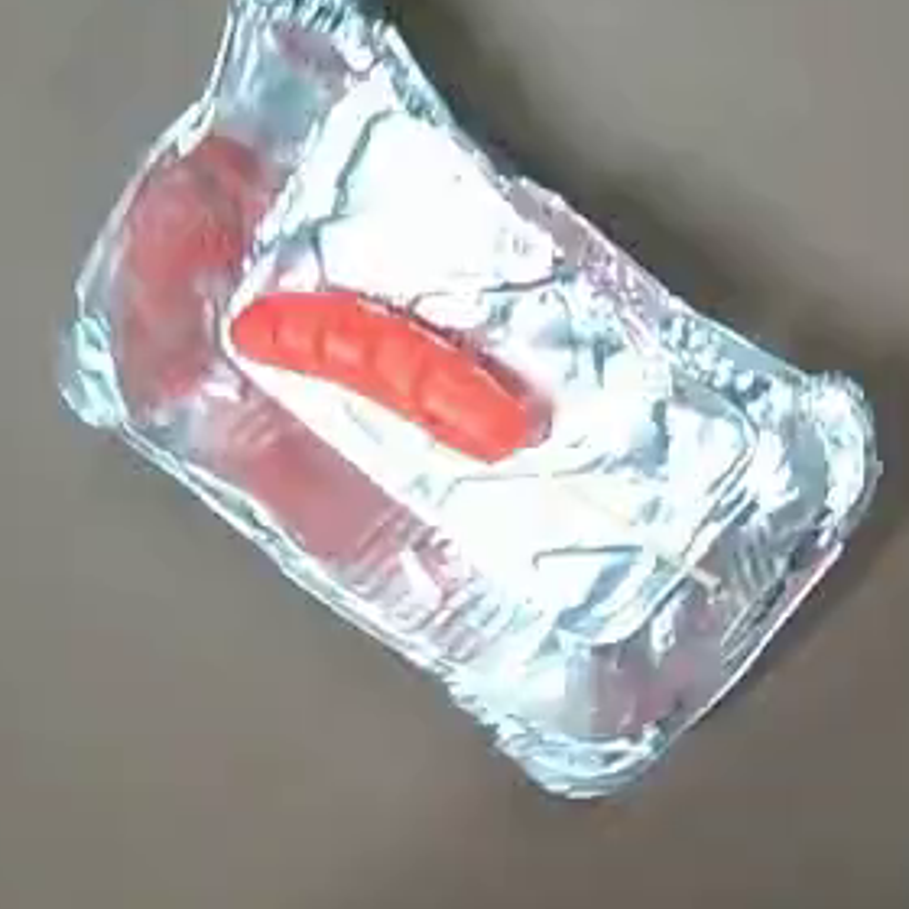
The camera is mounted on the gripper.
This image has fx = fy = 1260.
What length does the sausages have? A rough figure will do. Reply in plain English.
Answer:
About 0.10 meters.
The pan — real length? A rough figure will do. Reply in plain English.
Answer:
Roughly 0.23 meters at its longest.
The sausages — how wide is it in reality? A rough figure will do. Reply in plain English.
Answer:
Best guess: 0.03 meters.
Would the pan go between two walls 0.06 meters apart? (yes/no)
Answer:
no
Find the distance between the sausages at (378, 374) and the pan at (676, 495). A rough figure will do. Reply in plain English.
Answer:
Looks like 0.10 meters.
distance camera the sausages
A rough figure will do. Reply in plain English.
Answer:
Roughly 0.40 meters from the viewpoint.
